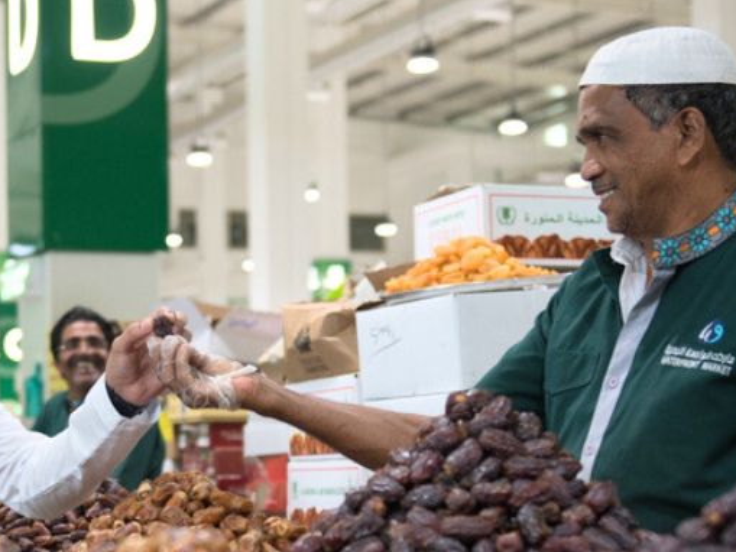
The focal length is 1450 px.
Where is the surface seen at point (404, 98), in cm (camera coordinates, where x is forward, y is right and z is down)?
(2675, 62, -317)

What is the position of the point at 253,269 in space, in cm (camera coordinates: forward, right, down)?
(1185, -93, -5)

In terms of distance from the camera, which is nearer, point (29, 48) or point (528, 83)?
point (29, 48)

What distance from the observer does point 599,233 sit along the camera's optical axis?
558 cm

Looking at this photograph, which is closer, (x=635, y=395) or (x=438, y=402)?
(x=635, y=395)

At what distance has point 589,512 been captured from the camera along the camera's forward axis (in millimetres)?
1889

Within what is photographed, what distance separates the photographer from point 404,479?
2.01 m

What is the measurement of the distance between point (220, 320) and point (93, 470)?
4.77m

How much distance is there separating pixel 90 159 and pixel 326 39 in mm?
15026

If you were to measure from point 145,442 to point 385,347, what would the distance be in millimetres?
1361

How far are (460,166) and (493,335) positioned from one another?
23.2m

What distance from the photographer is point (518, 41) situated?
2257 cm

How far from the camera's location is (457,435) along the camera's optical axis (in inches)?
80.9

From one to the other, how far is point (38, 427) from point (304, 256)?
19.1 ft

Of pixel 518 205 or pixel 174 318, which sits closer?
pixel 174 318

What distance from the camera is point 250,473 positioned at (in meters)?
8.19

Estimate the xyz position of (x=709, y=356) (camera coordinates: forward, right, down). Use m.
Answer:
(2.55, 0.57, 0.14)

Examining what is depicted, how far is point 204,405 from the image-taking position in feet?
9.53

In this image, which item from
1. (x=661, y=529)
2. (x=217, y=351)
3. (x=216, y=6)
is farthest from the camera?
(x=216, y=6)

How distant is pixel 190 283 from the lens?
30.1m

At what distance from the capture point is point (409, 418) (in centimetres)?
291

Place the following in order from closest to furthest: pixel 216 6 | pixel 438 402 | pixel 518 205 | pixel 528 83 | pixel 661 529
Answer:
pixel 661 529 → pixel 438 402 → pixel 518 205 → pixel 216 6 → pixel 528 83

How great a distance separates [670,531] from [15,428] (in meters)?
1.46
